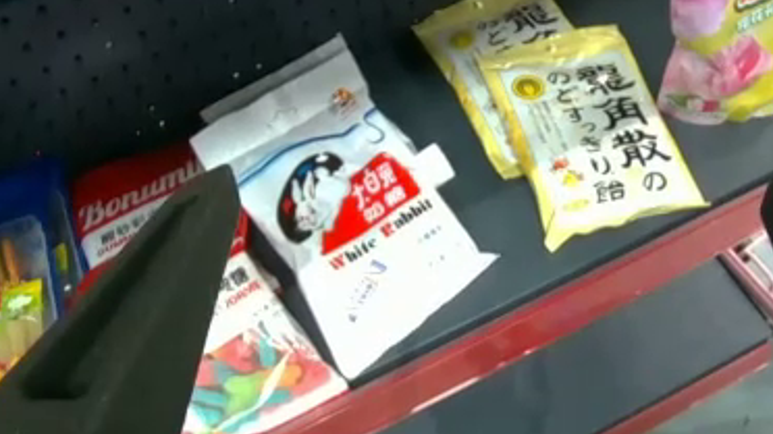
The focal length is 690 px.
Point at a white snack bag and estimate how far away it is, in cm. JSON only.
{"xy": [360, 225], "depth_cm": 49.6}
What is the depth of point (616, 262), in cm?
52.3
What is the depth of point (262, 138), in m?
0.52
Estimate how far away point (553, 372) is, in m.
0.89
